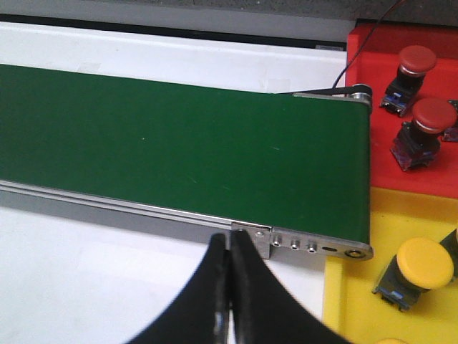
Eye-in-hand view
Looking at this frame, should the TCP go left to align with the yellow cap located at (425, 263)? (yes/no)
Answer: no
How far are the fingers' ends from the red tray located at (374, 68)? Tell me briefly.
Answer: 442 mm, roughly.
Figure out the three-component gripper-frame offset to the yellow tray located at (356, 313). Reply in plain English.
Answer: To get to the yellow tray located at (356, 313): 109 mm right, 160 mm down and 148 mm forward.
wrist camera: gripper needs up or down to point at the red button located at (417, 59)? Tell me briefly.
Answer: Up, in the camera frame.
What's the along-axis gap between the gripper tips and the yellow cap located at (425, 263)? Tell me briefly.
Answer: About 118 mm along the axis.
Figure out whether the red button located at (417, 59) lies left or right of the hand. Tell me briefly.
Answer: Right!
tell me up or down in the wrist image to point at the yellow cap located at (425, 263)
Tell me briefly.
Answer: Needs to go down.
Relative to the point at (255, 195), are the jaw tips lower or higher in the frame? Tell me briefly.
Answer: The jaw tips are lower in the frame.
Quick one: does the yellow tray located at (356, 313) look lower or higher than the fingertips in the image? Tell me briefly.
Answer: The yellow tray located at (356, 313) is lower in the image.
